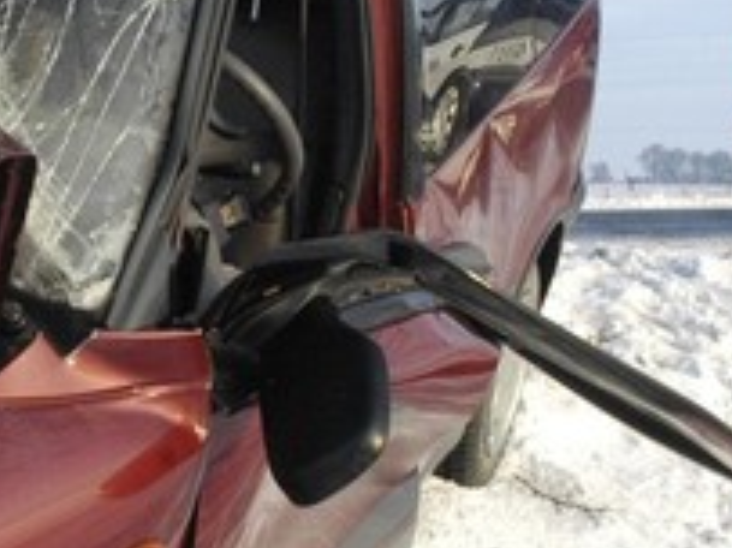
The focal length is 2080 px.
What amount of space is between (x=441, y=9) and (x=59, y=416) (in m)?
1.91

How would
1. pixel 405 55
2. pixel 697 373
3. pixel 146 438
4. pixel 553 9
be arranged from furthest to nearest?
pixel 697 373 → pixel 553 9 → pixel 405 55 → pixel 146 438

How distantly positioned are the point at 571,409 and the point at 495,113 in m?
1.69

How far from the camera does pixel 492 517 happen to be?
18.1 feet

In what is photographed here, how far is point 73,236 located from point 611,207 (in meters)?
12.7

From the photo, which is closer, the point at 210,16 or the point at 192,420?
the point at 192,420

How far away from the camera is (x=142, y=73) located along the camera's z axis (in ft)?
10.6

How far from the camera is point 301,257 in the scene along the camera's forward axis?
9.75 ft

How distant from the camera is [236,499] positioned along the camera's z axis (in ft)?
10.3

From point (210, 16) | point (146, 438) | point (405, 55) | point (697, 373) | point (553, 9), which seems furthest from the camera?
point (697, 373)

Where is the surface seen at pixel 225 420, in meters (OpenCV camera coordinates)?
(-0.20, 0.21, 3.01)

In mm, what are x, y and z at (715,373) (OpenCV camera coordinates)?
(1099, 310, 6757)

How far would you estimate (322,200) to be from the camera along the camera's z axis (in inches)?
154

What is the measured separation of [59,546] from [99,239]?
580 mm

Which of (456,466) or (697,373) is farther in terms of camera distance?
(697,373)

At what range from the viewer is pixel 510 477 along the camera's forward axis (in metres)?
5.78

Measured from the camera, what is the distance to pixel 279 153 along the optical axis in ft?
12.8

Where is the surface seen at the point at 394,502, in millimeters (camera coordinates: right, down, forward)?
(50, 419, 3877)

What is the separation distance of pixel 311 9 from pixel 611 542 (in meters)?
2.01

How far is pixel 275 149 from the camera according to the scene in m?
3.91

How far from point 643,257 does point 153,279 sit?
5.42m

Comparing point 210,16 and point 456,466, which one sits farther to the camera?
point 456,466

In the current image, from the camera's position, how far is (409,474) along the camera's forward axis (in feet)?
12.7
